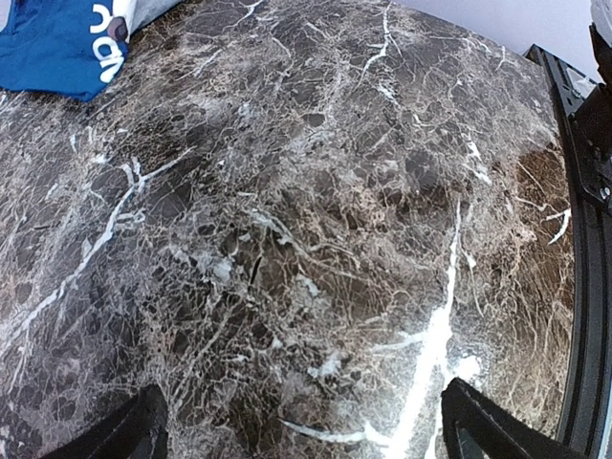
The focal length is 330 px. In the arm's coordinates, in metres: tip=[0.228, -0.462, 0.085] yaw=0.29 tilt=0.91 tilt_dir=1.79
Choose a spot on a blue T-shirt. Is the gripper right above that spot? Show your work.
Blue T-shirt: at (64, 47)
Spot straight below the gripper: (293, 400)
Error right in the image ≈ -0.238 m
Error up in the image ≈ 0.284 m
Image right, in the arm's axes = (cos(yaw), sin(yaw)) = (cos(0.29), sin(0.29)) = (0.958, 0.286)
Image up, in the arm's axes = (-sin(yaw), cos(yaw)) = (-0.286, 0.958)
Move = error right * image right + error up * image up = -0.238 * (0.958, 0.286) + 0.284 * (-0.286, 0.958) = (-0.309, 0.204) m
New position = tip + move = (0.228, -0.462) + (-0.309, 0.204) = (-0.081, -0.258) m
Length of the move = sqrt((-0.309)^2 + 0.204^2) = 0.370 m
Lined up (within 0.02 m)? 0.370 >= 0.02, so no
